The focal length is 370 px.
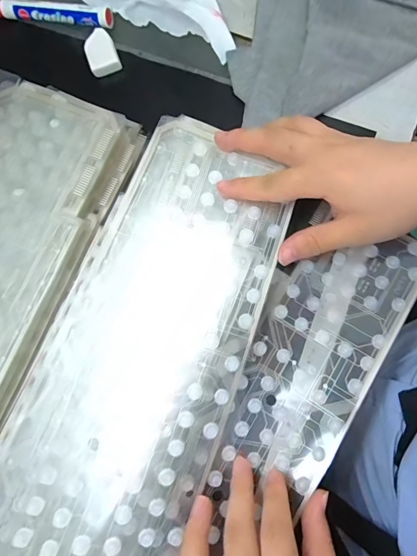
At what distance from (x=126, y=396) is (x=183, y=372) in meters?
0.043

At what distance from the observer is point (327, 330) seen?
284 millimetres

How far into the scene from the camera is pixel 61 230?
11.25 inches

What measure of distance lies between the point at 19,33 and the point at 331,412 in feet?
1.429

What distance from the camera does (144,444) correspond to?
0.268m

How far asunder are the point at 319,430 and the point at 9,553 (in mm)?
220

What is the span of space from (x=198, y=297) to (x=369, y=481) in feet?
0.830

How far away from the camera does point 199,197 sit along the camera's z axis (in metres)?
0.292

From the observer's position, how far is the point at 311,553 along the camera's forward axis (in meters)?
0.242

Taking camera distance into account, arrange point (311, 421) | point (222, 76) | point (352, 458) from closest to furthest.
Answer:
point (311, 421), point (222, 76), point (352, 458)

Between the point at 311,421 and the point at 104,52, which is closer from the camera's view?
the point at 311,421

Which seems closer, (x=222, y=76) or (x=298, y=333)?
(x=298, y=333)

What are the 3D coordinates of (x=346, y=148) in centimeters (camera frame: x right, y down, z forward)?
(9.3, -8.7, 23.5)

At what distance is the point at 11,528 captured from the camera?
0.910ft

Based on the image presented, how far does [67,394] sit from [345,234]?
227 mm

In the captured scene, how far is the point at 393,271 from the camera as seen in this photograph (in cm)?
28.0

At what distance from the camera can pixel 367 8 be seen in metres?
0.308

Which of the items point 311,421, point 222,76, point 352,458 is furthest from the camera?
point 352,458

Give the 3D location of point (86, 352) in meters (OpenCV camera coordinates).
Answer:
(-0.085, 0.053, 0.287)

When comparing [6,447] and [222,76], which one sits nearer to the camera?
[6,447]

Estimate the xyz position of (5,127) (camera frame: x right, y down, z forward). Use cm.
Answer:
(-15.3, -11.7, 30.5)

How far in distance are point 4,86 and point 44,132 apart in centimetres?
5.7

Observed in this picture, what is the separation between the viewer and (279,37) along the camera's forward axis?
1.063 ft
